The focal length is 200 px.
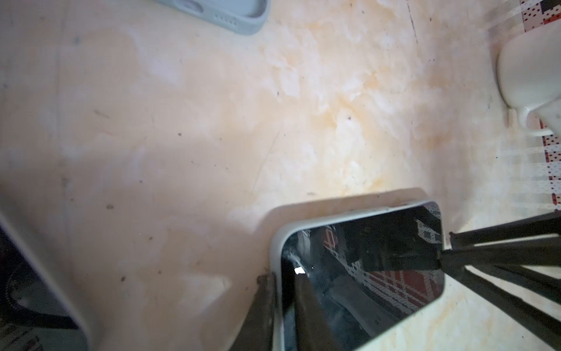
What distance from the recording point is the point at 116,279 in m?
0.075

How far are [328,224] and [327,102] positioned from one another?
0.071 meters

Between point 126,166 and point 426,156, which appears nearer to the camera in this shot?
point 126,166

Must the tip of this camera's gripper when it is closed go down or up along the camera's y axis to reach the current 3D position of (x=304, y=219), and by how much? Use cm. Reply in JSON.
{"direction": "up", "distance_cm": 2.6}

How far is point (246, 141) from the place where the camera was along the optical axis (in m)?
0.101

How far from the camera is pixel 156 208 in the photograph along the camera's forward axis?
82mm

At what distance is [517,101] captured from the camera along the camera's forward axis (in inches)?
10.11

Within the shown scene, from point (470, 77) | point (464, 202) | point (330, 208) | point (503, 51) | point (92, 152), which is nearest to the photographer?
point (92, 152)

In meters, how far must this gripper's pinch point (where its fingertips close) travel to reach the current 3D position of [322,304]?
0.026

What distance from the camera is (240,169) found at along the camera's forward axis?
9.9 centimetres

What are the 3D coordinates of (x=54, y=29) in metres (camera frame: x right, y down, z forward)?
(-0.084, -0.049, 0.071)

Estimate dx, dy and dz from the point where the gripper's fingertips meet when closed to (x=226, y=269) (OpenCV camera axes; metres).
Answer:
(-0.027, -0.009, -0.001)

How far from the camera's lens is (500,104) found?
26.4 cm

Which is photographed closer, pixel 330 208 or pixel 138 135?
pixel 138 135

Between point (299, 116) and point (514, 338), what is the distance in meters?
0.364

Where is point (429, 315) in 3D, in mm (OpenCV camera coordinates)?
(119, 109, 162)

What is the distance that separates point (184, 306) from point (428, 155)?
0.679 ft

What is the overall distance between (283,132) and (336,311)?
0.314 ft

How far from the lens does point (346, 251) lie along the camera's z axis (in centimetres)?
11.2

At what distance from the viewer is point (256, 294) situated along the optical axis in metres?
0.078

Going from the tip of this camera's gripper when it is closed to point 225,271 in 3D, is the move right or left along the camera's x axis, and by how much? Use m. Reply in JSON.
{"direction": "left", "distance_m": 0.027}

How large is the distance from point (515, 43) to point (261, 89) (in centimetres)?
35.6

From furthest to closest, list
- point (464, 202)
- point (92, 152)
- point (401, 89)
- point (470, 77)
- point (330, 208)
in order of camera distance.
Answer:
point (470, 77) > point (464, 202) > point (401, 89) > point (330, 208) > point (92, 152)

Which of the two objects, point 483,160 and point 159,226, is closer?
point 159,226

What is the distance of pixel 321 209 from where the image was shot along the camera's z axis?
0.393 feet

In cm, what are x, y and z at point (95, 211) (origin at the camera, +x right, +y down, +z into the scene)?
(-7.1, 1.3, 7.3)

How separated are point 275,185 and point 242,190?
18mm
